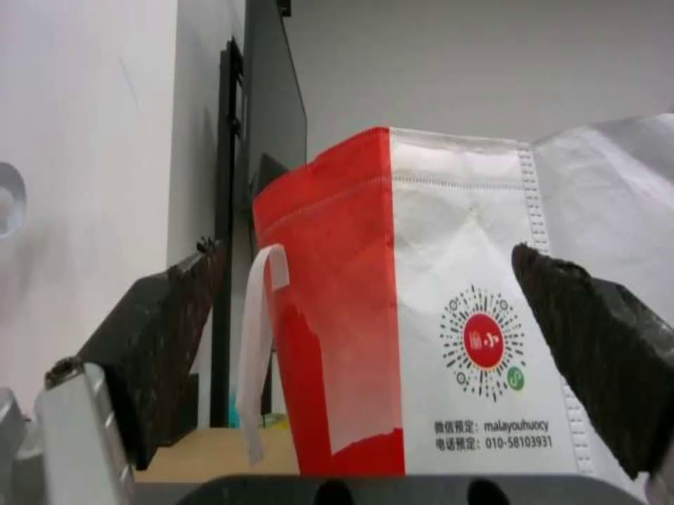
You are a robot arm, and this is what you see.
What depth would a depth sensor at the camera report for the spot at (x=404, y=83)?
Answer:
It's about 2.21 m away.
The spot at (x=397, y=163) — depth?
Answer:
0.20 m from the camera.
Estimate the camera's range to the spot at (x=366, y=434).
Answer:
The camera is 0.18 m from the spot at (x=366, y=434).
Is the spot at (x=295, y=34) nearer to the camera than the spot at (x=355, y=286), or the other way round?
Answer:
That would be the spot at (x=355, y=286).
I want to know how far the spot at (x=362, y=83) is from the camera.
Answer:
Depth: 2.21 m.
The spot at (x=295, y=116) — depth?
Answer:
Its depth is about 1.53 m.
